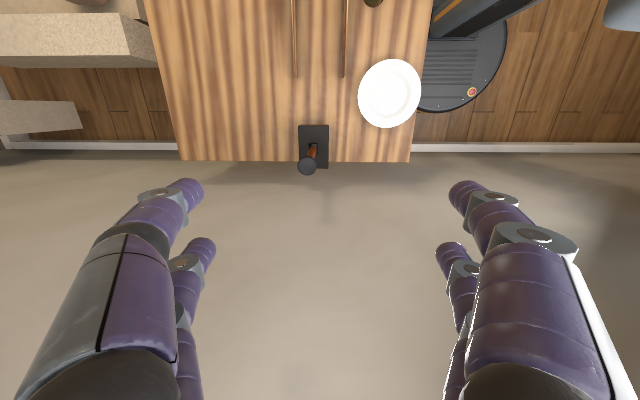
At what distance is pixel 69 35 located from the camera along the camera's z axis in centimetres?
89.7

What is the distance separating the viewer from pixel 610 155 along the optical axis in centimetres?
144.8

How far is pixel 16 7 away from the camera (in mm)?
1009

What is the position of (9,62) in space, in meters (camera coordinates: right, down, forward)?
(-1.465, -0.649, 1.064)

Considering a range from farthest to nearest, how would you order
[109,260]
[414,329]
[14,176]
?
[14,176] → [414,329] → [109,260]

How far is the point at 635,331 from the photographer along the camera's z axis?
0.308 meters

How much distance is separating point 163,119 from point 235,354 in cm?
183.3

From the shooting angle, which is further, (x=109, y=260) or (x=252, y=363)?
(x=252, y=363)

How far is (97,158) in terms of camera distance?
1356mm

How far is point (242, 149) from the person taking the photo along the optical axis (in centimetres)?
81.5

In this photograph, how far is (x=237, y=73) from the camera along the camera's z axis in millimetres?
723

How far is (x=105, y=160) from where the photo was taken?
4.280ft

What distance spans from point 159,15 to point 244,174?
1.899 feet

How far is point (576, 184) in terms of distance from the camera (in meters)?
0.900

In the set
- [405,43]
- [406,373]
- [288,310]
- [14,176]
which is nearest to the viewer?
[406,373]

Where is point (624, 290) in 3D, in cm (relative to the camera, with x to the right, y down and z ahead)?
(51.0, 15.2, 37.8)

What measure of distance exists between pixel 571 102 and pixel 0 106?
330.2 cm

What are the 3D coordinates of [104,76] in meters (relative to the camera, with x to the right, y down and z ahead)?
(-1.445, -0.828, 1.512)

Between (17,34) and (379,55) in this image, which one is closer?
(379,55)

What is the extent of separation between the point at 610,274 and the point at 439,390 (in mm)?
444

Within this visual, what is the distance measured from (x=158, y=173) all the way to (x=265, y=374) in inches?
43.12

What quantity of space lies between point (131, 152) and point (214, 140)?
117.1 centimetres
